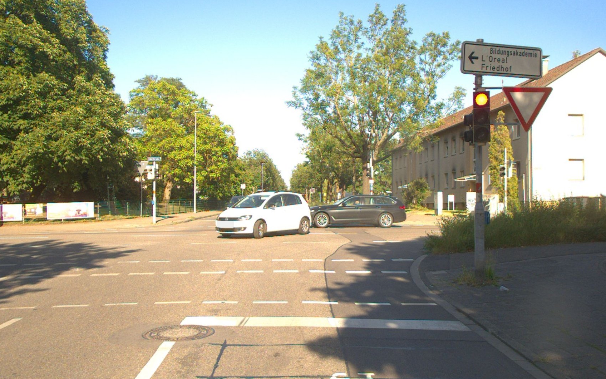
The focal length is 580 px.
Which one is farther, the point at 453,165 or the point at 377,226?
the point at 453,165

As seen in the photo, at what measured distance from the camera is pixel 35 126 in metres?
29.9

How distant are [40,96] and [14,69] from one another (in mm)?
2363

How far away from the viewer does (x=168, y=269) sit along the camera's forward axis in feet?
39.0

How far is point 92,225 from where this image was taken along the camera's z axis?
100 ft

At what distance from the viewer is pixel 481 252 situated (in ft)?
43.5

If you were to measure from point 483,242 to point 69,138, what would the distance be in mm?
21906

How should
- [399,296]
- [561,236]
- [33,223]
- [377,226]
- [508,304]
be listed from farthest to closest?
1. [33,223]
2. [377,226]
3. [561,236]
4. [399,296]
5. [508,304]

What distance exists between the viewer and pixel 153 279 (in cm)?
1058

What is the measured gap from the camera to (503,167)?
97.1ft

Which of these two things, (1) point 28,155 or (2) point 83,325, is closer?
(2) point 83,325

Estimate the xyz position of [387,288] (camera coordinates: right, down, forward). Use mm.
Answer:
(1379, 1539, 9422)

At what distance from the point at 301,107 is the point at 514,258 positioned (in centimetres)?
2852

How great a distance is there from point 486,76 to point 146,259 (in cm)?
860

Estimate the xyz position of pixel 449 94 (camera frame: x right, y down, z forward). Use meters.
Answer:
(9.37, -5.78, 36.73)

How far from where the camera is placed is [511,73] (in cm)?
977

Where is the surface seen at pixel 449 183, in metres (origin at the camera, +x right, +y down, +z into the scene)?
(13.27, -0.54, 52.13)

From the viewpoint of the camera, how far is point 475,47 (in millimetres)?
9611

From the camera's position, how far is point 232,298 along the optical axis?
329 inches

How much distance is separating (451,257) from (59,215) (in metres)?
24.1

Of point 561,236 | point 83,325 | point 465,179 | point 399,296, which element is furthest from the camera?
point 465,179

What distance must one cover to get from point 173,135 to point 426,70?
77.4ft

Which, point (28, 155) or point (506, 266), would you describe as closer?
point (506, 266)
